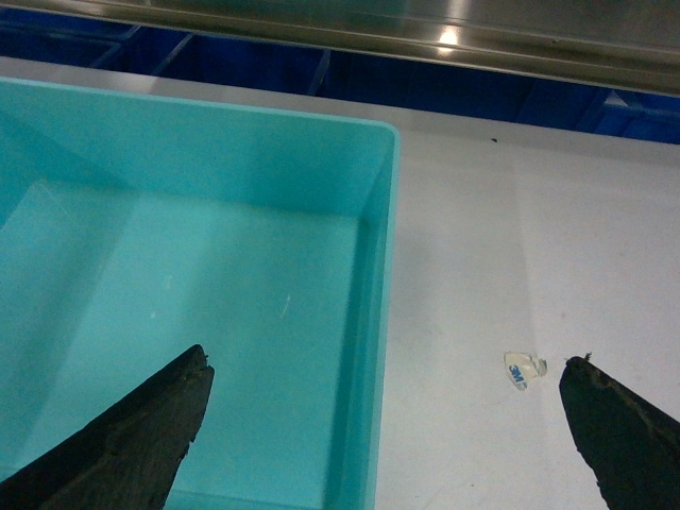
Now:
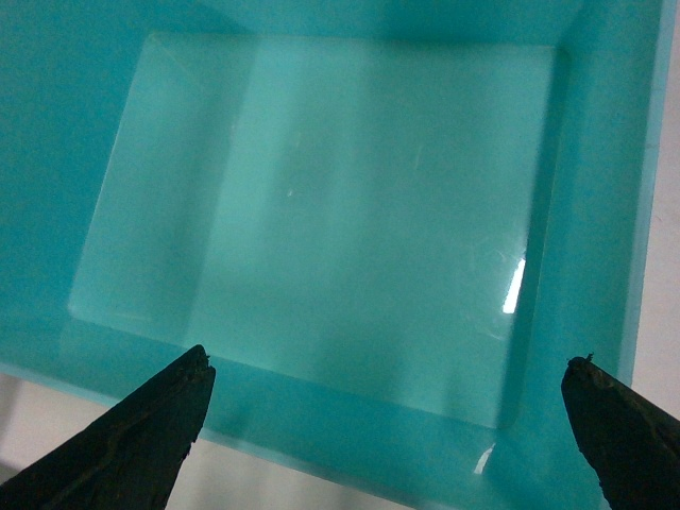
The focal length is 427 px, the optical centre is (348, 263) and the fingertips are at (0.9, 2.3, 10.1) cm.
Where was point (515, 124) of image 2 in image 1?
[336, 268]
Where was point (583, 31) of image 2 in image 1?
[372, 210]
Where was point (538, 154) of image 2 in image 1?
[350, 288]
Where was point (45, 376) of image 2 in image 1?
out of view
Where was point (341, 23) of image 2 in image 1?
[213, 188]
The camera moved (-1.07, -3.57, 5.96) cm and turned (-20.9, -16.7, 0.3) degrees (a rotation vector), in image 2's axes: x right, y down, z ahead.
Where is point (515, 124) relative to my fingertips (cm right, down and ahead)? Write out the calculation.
Match in image 1: (336, 268)
Lens distortion: small
With the camera's turn undone = (336, 268) rotated by (20.9, 16.7, -0.3) degrees = (468, 101)
Parallax in x = 468 - 515 = -47 px
Pixels from centre = 468 - 348 = 120 px
Depth = (focal length · move right - pixels from centre · move ahead) / parallax = (427 · (-1.07) - 120 · 5.96) / (-47) = (-456.89 - 715.2) / (-47) = -1172.09 / (-47) = 24.9 cm
Right of the camera = (x - centre x) · depth / focal length = (515 - 348) · 24.9 / 427 = 9.7 cm
Down from the camera = (y - centre y) · depth / focal length = (124 - 263) · 24.9 / 427 = -8.1 cm
Offset = (right, down, depth) - fingertips = (9.7, -8.1, 24.9) - (0.9, 2.3, 10.1) = (8.8, -10.4, 14.8) cm
Between the fingers? no
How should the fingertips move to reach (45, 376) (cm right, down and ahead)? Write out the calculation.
Match in image 1: out of view, so can't triangulate
Depth ≈ 18.3 cm
Right of the camera = (x - centre x) · depth / focal length = (45 - 348) · 18.3 / 427 = -13.0 cm
Down from the camera = (y - centre y) · depth / focal length = (376 - 263) · 18.3 / 427 = 4.8 cm
Offset = (right, down, depth) - fingertips = (-13.0, 4.8, 18.3) - (0.9, 2.3, 10.1) = (-13.9, 2.5, 8.2) cm
Between the fingers? no
